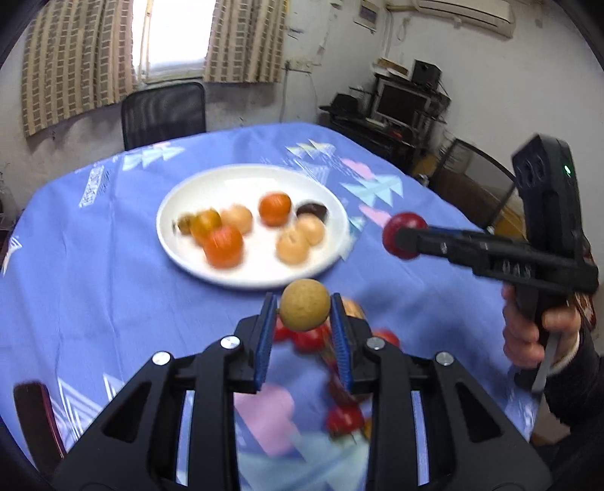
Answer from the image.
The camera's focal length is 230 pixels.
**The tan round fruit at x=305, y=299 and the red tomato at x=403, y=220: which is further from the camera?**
The red tomato.

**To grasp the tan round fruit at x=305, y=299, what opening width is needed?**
Roughly 2.5 cm.

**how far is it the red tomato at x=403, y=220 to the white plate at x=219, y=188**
Roughly 29.2 cm.

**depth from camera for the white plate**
Roughly 35.3 cm.

